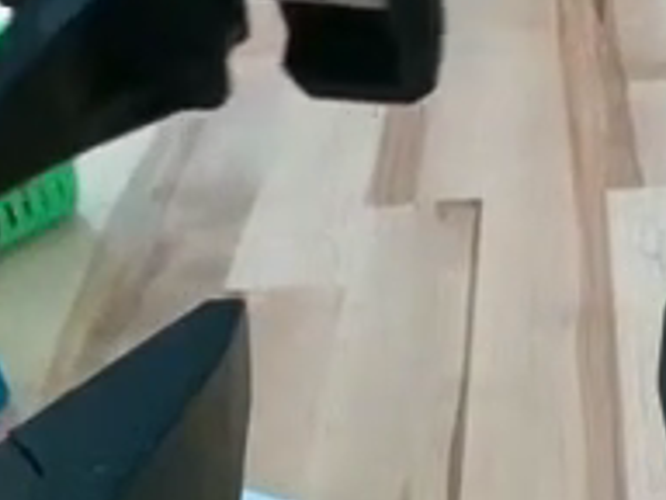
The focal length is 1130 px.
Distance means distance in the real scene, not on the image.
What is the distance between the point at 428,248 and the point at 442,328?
41 mm

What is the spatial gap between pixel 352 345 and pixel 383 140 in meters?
0.117

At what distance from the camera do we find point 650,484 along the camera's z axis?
28.7cm

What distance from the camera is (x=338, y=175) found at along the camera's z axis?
42.8cm

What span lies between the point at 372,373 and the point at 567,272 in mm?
71

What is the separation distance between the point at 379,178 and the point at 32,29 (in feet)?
0.737

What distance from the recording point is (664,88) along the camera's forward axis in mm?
433

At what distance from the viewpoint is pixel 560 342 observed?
33.4 cm

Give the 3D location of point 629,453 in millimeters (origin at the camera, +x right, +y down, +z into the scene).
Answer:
(77, 52, 297)

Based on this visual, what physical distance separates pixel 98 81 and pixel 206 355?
0.464 feet

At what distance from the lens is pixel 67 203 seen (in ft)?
1.444

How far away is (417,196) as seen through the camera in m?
0.407

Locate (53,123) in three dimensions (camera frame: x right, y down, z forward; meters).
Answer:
(-0.053, -0.025, 0.215)

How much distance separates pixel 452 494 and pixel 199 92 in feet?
0.416

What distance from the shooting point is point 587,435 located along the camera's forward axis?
0.305 meters

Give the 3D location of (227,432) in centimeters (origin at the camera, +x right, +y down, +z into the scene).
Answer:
(-0.8, 1.4, 9.3)

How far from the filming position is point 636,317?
0.336 metres

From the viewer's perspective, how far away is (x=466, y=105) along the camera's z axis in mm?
449
